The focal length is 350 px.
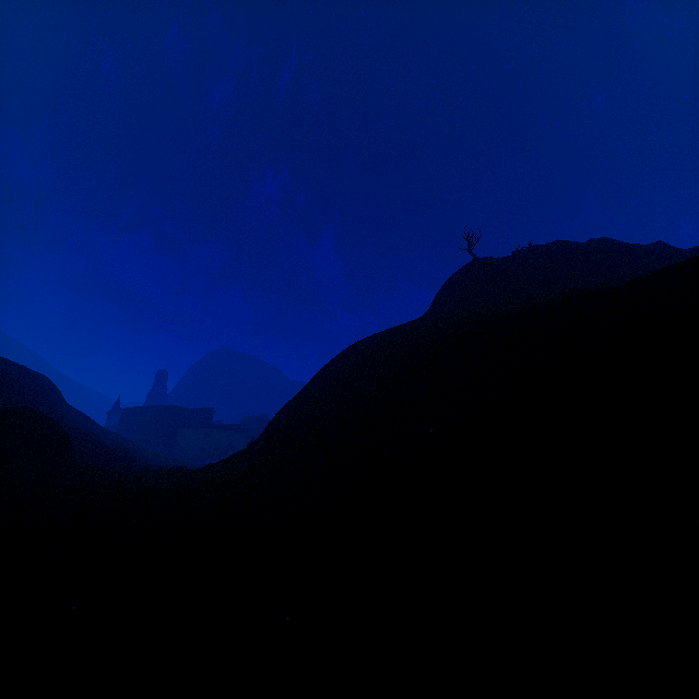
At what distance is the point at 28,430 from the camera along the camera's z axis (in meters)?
18.5

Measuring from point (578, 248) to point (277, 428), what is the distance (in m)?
29.6

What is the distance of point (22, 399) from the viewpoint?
3278cm

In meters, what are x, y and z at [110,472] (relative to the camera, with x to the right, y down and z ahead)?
(-14.78, 7.61, 21.64)

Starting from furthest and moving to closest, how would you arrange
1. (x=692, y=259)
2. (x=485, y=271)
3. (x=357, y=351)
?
(x=485, y=271) → (x=357, y=351) → (x=692, y=259)

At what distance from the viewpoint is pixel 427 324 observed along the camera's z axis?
22.7 m

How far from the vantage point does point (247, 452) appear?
21188 millimetres

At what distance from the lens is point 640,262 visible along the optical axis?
1078 inches

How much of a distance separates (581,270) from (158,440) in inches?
3020

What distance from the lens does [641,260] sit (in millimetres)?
27859

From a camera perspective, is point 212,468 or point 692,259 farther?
point 212,468

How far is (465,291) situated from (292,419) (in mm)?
19419

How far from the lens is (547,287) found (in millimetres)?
26500

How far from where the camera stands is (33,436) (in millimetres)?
18422

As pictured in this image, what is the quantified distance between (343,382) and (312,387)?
11.1 feet

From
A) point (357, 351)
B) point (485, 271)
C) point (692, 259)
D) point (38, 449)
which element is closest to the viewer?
point (692, 259)

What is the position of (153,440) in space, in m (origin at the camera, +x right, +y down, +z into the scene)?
(-40.67, 18.92, 72.50)

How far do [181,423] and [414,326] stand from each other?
67.9 metres

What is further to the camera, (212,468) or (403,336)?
(403,336)

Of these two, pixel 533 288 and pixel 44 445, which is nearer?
pixel 44 445

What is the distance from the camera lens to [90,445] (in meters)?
31.6

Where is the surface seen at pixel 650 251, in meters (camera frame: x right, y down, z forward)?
(25.28, -8.21, 29.36)

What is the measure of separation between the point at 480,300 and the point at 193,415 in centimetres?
7070
